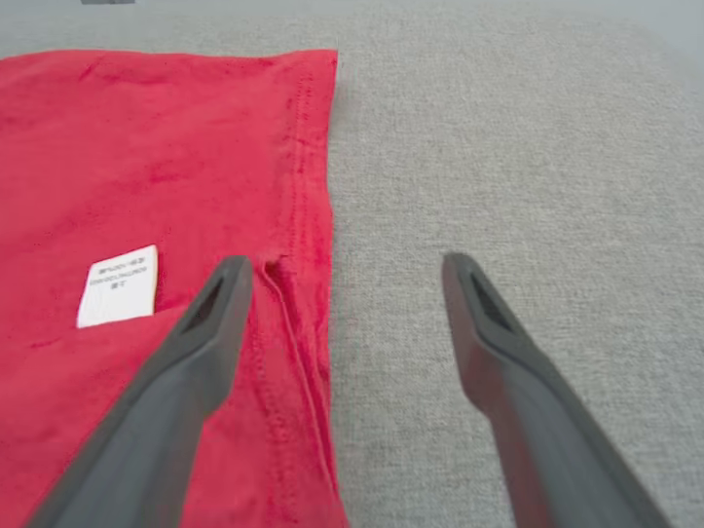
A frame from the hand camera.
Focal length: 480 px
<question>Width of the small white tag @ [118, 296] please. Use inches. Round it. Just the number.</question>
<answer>1</answer>
